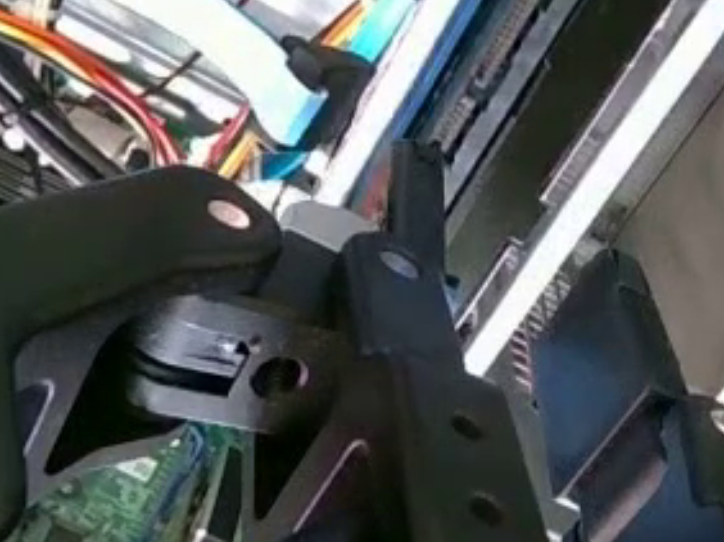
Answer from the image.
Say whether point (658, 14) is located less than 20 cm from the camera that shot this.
yes
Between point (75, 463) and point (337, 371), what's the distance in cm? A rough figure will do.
about 3 cm
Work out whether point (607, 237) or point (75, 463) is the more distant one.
point (607, 237)
